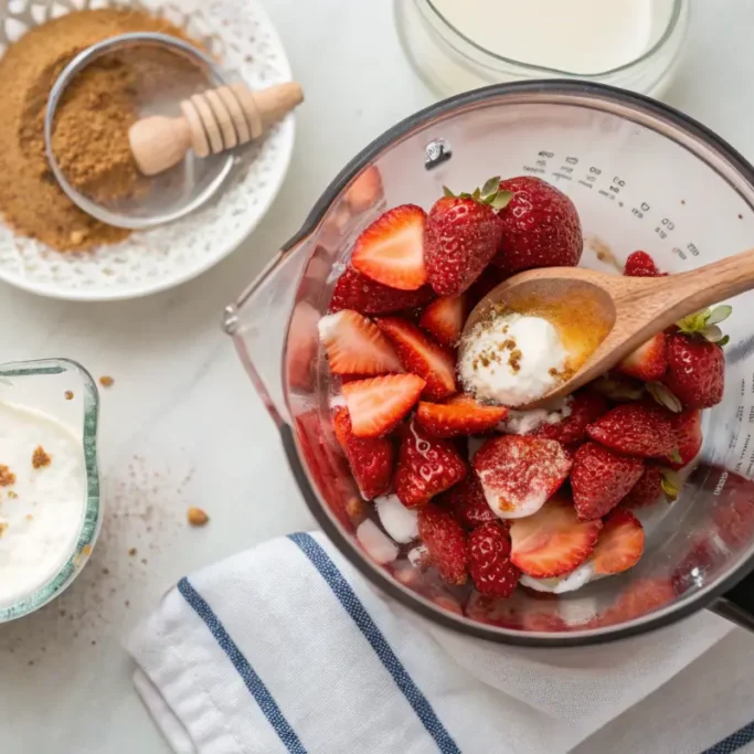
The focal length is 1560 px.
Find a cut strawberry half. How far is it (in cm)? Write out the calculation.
Position in the image: (520, 473)
Endpoints: (479, 482), (569, 460)
Apparent size = sqrt((569 - 479)**2 + (482 - 460)**2) = 93 px
True size ~ 2.9 cm
Distance from the camera = focal length * true size / apparent size = 1560 * 2.9 / 93 = 48.6 cm
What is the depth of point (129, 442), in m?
0.58
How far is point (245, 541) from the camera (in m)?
0.57
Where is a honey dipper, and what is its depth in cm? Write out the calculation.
Position in the image: (210, 125)
Endpoints: (133, 151), (301, 91)
Apparent size = sqrt((301 - 133)**2 + (151 - 91)**2) = 178 px
True size ~ 6.6 cm
Distance from the camera = focal length * true size / apparent size = 1560 * 6.6 / 178 = 57.8 cm
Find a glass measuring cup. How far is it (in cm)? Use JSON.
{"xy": [13, 390], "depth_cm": 56.8}
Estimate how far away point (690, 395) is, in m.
0.49
